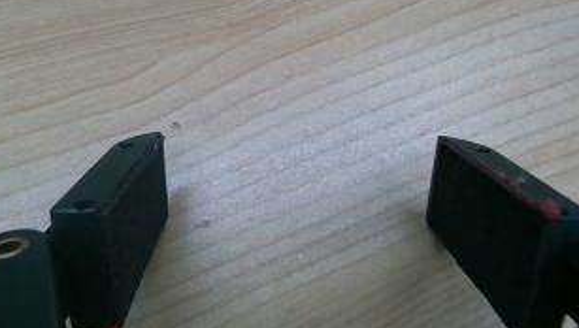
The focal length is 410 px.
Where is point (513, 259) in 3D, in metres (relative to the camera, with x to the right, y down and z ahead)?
(0.036, 0.015, 0.070)

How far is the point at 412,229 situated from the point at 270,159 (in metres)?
0.042

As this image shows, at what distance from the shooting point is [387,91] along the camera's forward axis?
0.129 m

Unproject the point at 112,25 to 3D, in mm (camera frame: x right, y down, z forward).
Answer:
(-61, -47, 133)

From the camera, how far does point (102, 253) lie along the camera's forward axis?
6.3cm

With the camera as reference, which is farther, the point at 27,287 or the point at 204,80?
the point at 204,80

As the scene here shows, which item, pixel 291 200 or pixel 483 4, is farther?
pixel 483 4

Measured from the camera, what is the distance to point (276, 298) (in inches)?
3.97

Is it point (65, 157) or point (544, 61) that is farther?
point (544, 61)

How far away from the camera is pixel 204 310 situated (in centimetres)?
9.9

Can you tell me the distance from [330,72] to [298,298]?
69mm

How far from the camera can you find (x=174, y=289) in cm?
10.0

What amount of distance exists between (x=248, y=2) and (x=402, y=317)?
0.360 feet

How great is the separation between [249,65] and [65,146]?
0.199 feet

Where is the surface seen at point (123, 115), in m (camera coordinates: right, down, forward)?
(-0.050, -0.014, 0.119)

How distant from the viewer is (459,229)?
0.085 metres

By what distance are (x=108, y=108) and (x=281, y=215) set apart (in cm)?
6.2

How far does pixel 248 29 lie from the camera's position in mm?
136

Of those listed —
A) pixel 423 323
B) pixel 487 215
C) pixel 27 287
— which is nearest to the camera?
pixel 27 287

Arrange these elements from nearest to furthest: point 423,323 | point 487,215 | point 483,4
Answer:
point 487,215 < point 423,323 < point 483,4

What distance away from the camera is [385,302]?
102 millimetres

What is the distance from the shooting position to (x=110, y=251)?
0.064 meters

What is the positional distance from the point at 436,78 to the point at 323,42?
0.038 metres
